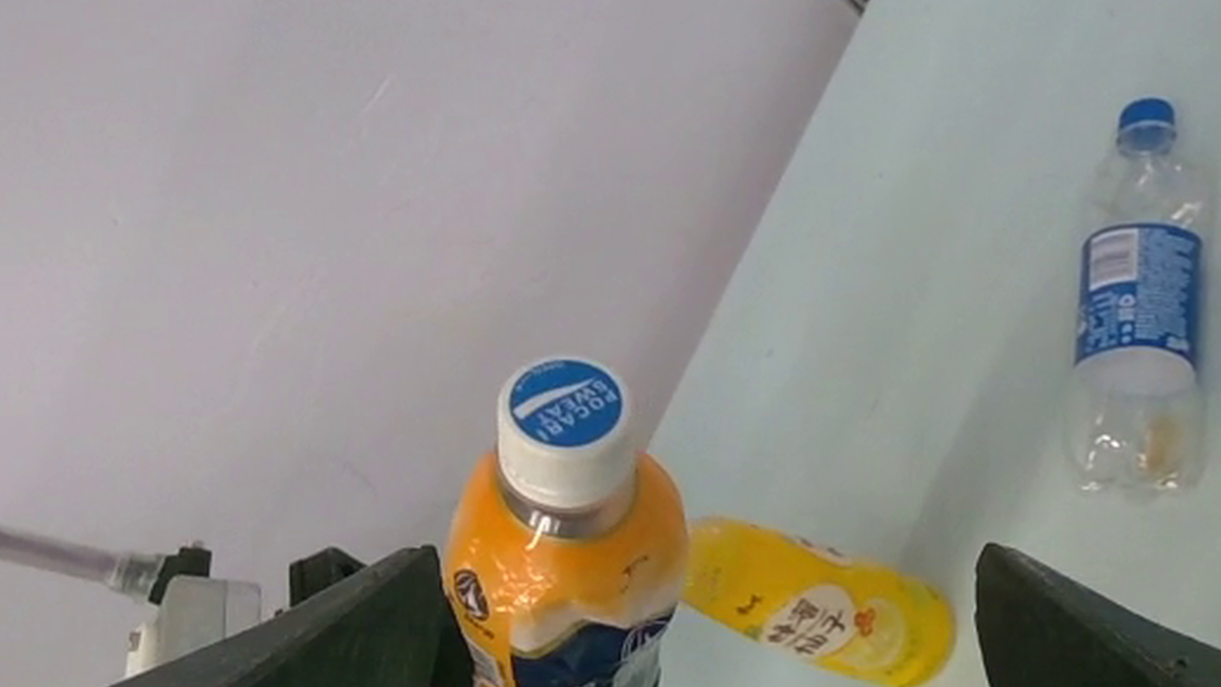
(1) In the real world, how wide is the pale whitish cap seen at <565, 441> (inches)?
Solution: That'd be about 1.1 in.
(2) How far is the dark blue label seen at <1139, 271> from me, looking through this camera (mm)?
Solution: That's 475 mm.
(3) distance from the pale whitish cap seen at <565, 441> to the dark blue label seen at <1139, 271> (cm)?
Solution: Around 38.9 cm, point to point.
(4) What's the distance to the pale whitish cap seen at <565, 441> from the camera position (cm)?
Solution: 19.3 cm from the camera.
